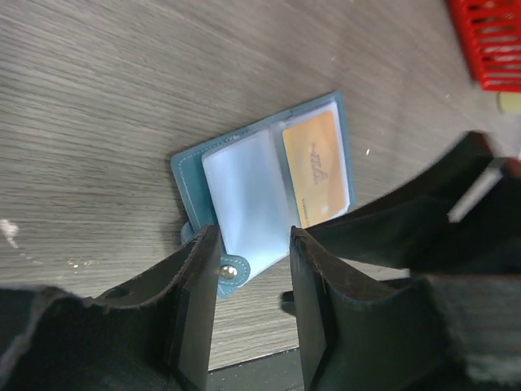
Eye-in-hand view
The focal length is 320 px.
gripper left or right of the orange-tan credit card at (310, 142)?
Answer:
Left.
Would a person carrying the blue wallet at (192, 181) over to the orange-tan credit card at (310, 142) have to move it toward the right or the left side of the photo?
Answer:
Right.
